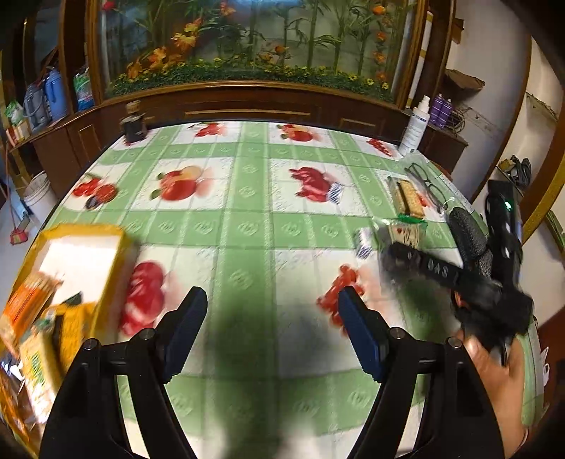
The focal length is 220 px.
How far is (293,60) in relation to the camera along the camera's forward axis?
0.882m

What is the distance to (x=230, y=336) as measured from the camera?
173 mm

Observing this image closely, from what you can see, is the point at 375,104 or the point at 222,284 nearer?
the point at 222,284

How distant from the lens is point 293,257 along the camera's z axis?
23.4cm

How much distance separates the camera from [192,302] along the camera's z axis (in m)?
0.095

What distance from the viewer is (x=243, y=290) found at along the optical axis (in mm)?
205

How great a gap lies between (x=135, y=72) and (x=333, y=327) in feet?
4.530

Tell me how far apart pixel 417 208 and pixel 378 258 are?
13.2cm

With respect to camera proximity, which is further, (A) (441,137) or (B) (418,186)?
(A) (441,137)

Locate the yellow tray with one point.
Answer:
[81,230]

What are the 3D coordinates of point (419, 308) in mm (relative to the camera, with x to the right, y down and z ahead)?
(172, 90, 199)

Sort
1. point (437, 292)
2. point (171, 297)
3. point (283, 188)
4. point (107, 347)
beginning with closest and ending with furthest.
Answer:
point (107, 347)
point (171, 297)
point (437, 292)
point (283, 188)

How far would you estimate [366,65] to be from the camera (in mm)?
894

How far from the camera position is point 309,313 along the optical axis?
0.194 metres

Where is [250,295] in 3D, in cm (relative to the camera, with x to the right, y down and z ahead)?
(-2.0, 6.1, 20.2)

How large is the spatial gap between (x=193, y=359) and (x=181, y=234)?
143 mm

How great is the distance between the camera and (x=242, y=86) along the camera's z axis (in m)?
0.906

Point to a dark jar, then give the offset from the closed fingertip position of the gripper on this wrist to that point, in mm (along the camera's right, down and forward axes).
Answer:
(133, 124), offset (-307, -274, 239)

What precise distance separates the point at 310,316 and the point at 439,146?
146.5cm
